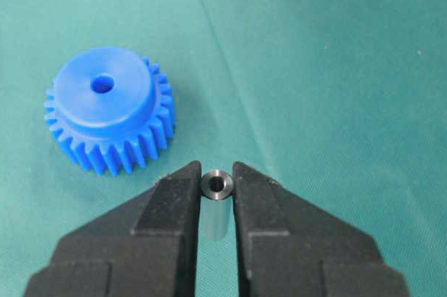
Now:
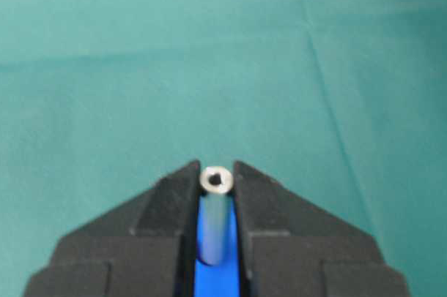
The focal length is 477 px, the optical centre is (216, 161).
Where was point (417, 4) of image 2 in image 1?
out of view
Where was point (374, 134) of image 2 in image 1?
[237, 16]
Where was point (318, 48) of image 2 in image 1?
out of view
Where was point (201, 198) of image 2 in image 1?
moved
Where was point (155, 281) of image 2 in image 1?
on the gripper
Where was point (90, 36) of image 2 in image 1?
out of view
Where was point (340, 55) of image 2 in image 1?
out of view
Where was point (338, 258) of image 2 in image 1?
on the gripper
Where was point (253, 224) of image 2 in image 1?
on the gripper
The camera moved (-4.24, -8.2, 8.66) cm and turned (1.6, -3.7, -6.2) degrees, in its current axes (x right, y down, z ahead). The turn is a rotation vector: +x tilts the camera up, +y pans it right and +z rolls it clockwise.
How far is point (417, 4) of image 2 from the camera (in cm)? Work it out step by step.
In image 1: out of view, so can't triangulate
Depth by eye ≈ 33.3 cm
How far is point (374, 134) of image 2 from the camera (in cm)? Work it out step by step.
In image 1: (237, 16)
Lens distortion: small
With the camera's turn undone = (237, 16) rotated by (-1.6, 3.7, 6.2) degrees = (282, 34)
Disparity in y = 34 − 134 = -100 px
Pixels from centre = 34 − 161 = -127 px
Depth = (focal length × move down − pixels from centre × move ahead) ÷ disparity = (477 × (-8.2) − (-127) × 8.66) ÷ (-100) = (-3911.4 − (-1099.82)) ÷ (-100) = -2811.58 ÷ (-100) = 28.1 cm
